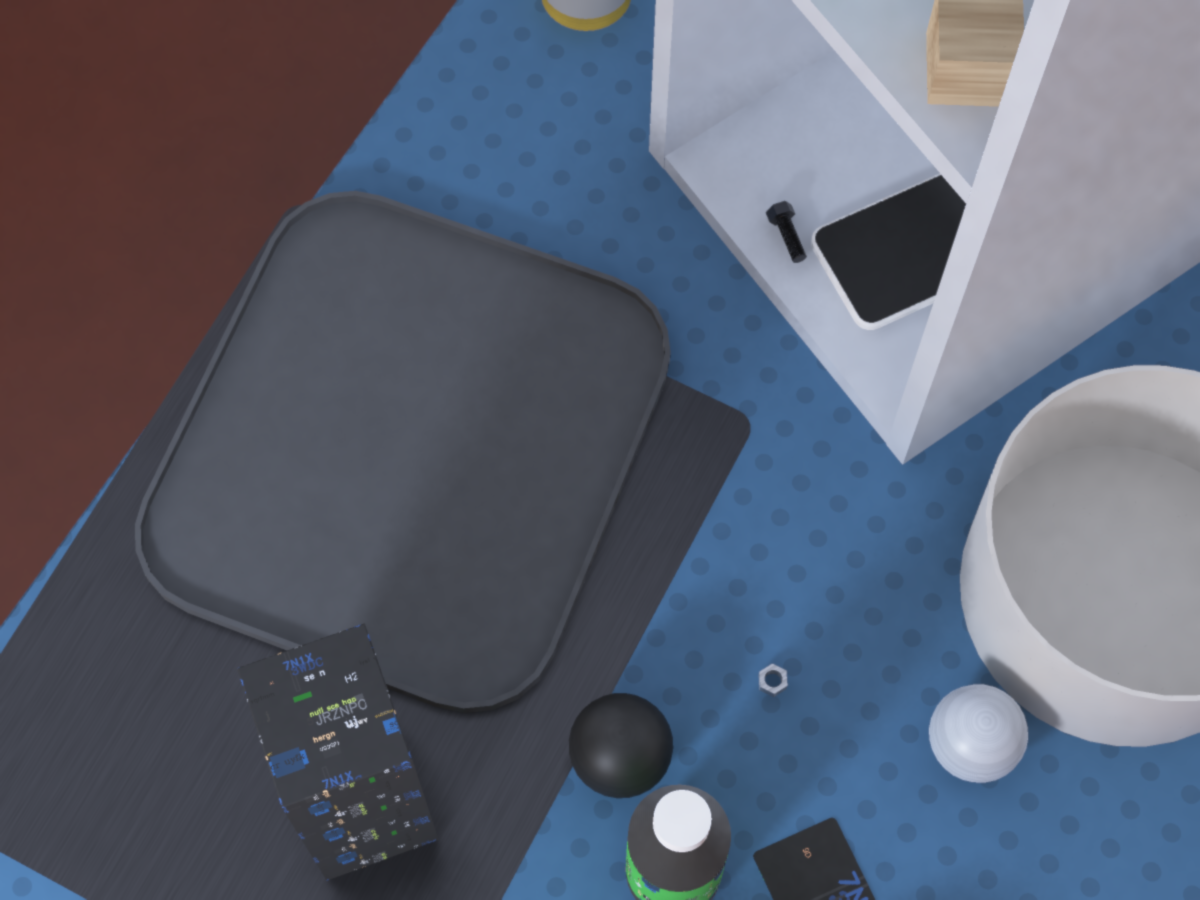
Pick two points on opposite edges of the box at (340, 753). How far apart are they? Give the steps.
Real size ≈ 6.8 cm
Endpoints: (272, 777), (402, 732)
Apparent size = √((402 - 272)² + (777 - 732)²) = 138 px
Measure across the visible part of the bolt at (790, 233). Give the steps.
Real size ≈ 4.1 cm
Endpoints: (775, 203), (803, 259)
Apparent size = √((803 - 775)² + (259 - 203)²) = 63 px
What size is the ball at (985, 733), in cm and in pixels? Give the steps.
Real size ≈ 5.6 cm
Endpoints: (929, 733), (1027, 733)
Apparent size = 1027 - 929 = 98 px
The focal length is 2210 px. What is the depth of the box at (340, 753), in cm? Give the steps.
Distance = focal length · real size / apparent size = 2210 · 6.8 / 138 = 108.9 cm
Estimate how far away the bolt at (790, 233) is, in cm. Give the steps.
Distance = focal length · real size / apparent size = 2210 · 4.1 / 63 = 143.8 cm
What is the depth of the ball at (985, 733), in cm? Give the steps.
Distance = focal length · real size / apparent size = 2210 · 5.6 / 98 = 126.3 cm
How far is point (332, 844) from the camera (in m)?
1.21
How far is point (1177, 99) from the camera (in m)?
1.10
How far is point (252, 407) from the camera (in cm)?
138.6
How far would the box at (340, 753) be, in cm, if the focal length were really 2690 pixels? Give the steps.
Distance = focal length · real size / apparent size = 2690 · 6.8 / 138 = 132.6 cm
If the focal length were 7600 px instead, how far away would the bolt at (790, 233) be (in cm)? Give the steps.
Distance = focal length · real size / apparent size = 7600 · 4.1 / 63 = 494.6 cm
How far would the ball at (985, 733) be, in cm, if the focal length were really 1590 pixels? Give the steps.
Distance = focal length · real size / apparent size = 1590 · 5.6 / 98 = 90.9 cm
